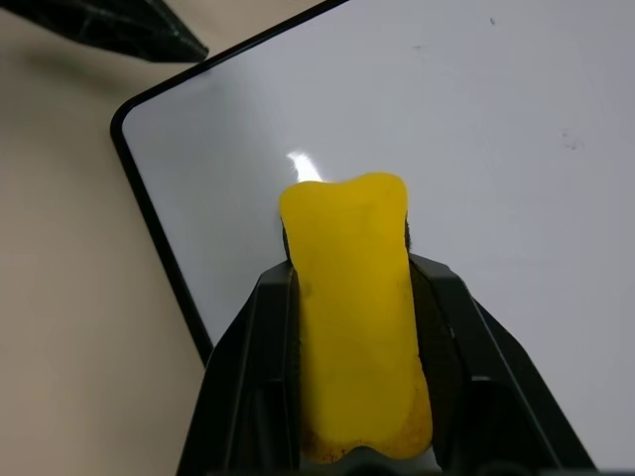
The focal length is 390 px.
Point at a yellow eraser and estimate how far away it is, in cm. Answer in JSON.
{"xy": [362, 381], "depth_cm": 8.0}
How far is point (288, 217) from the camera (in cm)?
9.7
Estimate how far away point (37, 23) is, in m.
0.11
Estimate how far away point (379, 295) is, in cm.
8.7
